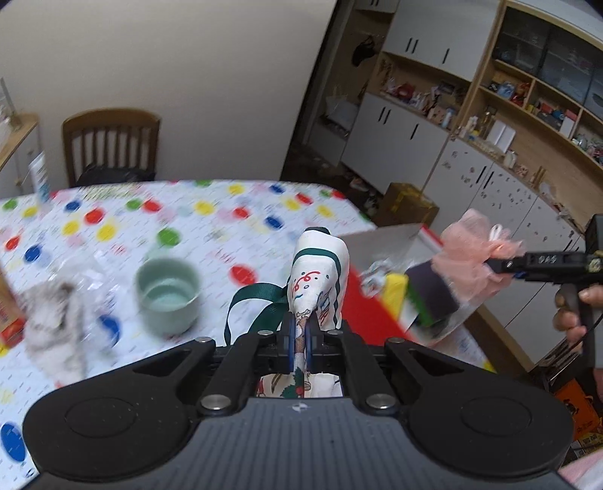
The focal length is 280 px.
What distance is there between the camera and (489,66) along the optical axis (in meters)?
1.404

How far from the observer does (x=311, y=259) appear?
0.152 meters

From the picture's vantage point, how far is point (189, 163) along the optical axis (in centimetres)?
123.8

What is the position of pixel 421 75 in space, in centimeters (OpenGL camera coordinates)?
(116.8, 167.1, -212.2)

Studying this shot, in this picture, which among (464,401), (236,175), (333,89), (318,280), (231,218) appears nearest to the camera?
(464,401)

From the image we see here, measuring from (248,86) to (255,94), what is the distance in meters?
0.051

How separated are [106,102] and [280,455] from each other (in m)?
1.279

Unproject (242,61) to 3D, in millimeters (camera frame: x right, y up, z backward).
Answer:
(-248, 838, -1029)

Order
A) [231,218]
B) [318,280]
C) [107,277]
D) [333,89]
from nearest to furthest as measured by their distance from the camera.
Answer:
[318,280], [107,277], [231,218], [333,89]

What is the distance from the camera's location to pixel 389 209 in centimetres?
206.4

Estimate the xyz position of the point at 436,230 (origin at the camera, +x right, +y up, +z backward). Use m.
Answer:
(1.076, 0.162, -2.027)

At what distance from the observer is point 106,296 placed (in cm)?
33.6

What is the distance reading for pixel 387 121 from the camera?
2.225m

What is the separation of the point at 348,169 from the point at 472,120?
4.625 ft

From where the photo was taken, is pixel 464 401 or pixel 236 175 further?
pixel 236 175

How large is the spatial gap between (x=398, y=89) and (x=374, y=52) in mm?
635

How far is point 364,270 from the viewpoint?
0.548 meters

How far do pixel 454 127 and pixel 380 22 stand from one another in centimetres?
163.7

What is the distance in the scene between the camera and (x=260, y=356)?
9.4 cm

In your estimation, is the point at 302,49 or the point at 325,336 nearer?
the point at 325,336

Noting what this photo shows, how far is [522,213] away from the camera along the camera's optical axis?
1.426m

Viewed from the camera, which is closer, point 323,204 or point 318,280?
point 318,280

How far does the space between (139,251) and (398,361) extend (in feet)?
1.498
